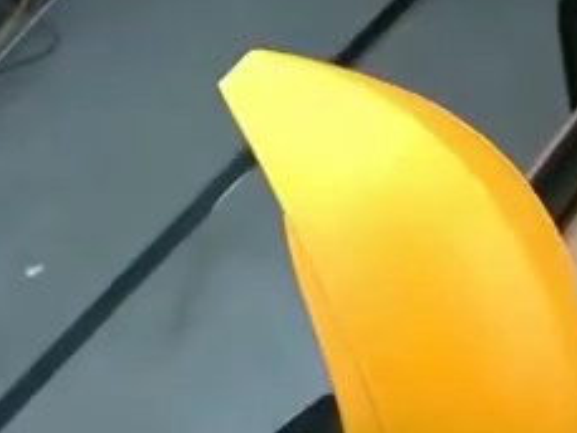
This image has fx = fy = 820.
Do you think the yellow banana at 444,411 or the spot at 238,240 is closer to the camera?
The yellow banana at 444,411.

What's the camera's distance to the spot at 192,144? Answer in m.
2.09 m.

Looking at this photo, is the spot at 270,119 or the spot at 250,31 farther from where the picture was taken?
The spot at 250,31.

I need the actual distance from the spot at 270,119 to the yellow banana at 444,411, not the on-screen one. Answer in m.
0.04 m.

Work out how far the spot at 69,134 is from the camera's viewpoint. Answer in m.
2.34 m.

